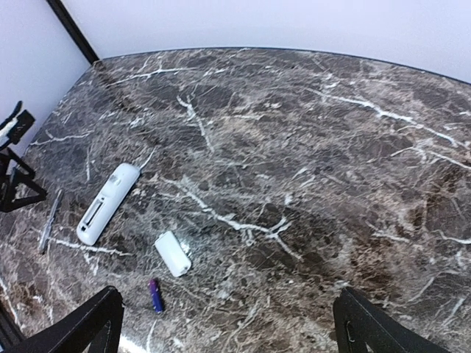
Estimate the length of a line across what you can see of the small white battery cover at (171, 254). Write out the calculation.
True size ~ 2.7 cm
Edges: (163, 260), (181, 248)
Size in pixels = sqrt((181 - 163)**2 + (260 - 248)**2) = 22 px
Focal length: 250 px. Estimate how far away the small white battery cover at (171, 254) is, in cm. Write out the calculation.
Depth = focal length * true size / size in pixels = 250 * 2.7 / 22 = 30.7 cm
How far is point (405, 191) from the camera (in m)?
0.266
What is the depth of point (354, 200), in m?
0.281
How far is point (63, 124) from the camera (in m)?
0.548
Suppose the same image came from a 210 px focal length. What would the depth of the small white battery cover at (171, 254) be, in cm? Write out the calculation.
Depth = focal length * true size / size in pixels = 210 * 2.7 / 22 = 25.8 cm
